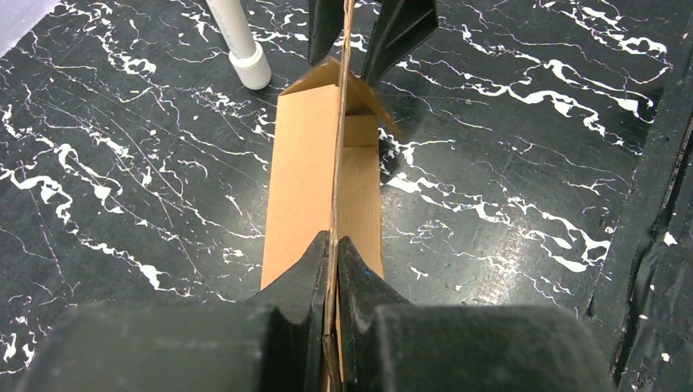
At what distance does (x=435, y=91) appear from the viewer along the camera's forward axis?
1.206 ft

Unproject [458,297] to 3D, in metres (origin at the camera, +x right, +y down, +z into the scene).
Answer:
(0.099, 0.083, 0.296)

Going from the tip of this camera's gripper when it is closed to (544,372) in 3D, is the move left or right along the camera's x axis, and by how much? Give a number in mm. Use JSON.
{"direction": "right", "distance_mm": 20}

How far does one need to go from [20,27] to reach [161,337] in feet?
2.040

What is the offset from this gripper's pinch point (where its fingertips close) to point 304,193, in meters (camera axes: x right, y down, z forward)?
(-0.021, -0.021, 0.088)

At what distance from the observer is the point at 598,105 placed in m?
0.346

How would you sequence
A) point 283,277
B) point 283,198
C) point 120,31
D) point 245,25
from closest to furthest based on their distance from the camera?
point 283,277 < point 283,198 < point 245,25 < point 120,31

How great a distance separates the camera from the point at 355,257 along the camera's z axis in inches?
4.43

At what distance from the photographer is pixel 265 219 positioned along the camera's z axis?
33.6cm

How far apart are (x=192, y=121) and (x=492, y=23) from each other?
35.0 centimetres

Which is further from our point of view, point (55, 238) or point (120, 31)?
point (120, 31)

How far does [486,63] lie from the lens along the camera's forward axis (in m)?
0.374

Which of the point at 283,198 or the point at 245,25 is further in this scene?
the point at 245,25

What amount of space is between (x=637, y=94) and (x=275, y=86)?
370 mm

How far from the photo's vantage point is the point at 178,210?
13.65 inches

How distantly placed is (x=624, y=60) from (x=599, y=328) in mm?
274

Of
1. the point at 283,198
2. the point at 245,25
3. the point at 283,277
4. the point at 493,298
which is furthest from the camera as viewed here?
the point at 245,25

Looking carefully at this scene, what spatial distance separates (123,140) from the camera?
0.381 m

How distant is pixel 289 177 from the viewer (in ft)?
0.807

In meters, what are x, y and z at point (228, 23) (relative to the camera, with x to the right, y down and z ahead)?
(-0.095, -0.150, 0.299)

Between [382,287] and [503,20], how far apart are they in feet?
1.360

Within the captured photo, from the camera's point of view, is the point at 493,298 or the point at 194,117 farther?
the point at 194,117

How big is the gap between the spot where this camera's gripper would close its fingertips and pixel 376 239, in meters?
0.170

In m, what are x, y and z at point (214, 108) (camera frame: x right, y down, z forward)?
(-0.137, -0.100, 0.385)

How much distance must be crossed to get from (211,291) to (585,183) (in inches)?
13.94

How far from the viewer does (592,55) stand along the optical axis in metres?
0.366

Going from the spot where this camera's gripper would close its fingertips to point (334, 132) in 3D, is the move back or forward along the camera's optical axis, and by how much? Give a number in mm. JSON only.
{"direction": "forward", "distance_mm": 98}
